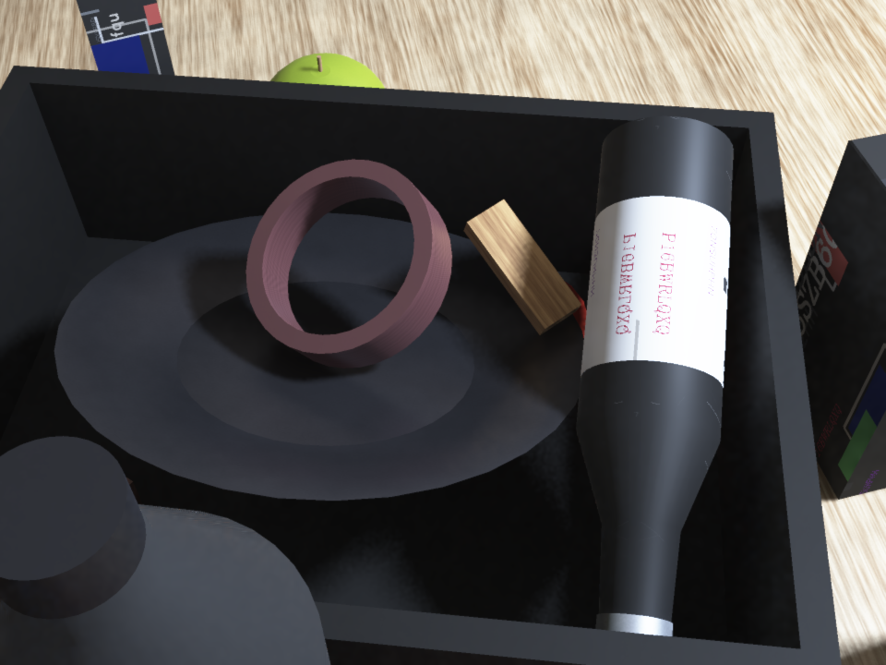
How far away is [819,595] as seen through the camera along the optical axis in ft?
1.289

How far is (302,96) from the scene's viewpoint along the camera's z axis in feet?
1.868

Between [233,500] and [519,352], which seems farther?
[233,500]

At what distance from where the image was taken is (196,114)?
58.3 centimetres

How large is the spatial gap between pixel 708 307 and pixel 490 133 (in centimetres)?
17.0

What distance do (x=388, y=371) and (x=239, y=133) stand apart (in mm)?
172

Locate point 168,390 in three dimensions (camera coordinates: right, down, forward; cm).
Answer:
(-11.9, 2.5, 47.7)

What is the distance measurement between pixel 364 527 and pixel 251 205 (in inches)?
8.06

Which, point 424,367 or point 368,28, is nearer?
point 424,367

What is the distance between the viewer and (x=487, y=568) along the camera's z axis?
1.735 ft

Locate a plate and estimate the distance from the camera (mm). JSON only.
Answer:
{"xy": [293, 415], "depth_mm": 473}

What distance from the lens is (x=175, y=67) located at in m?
0.778

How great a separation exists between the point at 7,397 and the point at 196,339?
0.135 metres

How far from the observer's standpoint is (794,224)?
0.675 m

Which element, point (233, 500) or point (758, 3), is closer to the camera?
point (233, 500)

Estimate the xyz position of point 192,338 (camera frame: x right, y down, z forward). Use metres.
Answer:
(-0.118, 0.003, 0.518)

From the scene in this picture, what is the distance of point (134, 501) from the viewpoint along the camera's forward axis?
0.208 meters

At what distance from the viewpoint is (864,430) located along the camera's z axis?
51.4cm
